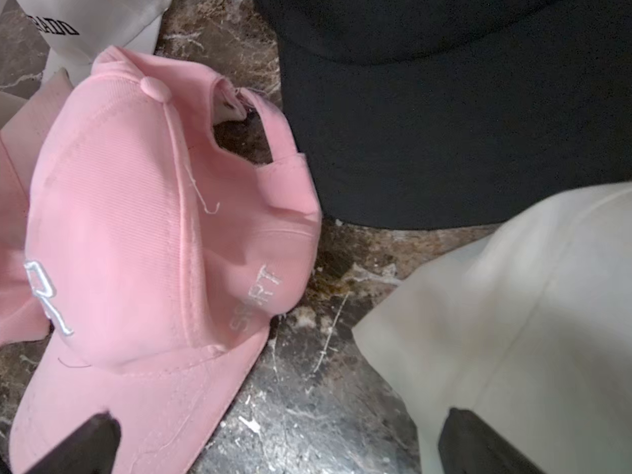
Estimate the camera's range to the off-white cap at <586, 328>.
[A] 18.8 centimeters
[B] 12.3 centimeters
B

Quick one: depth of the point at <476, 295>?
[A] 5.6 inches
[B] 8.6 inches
A

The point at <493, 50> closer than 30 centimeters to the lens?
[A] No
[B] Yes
B

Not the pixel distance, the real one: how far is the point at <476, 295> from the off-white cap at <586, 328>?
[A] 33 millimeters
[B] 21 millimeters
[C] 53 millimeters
A

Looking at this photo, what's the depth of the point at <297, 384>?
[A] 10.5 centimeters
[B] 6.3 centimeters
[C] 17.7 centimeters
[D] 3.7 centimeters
C

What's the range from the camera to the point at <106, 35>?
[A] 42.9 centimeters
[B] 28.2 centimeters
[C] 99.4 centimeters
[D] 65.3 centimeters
B

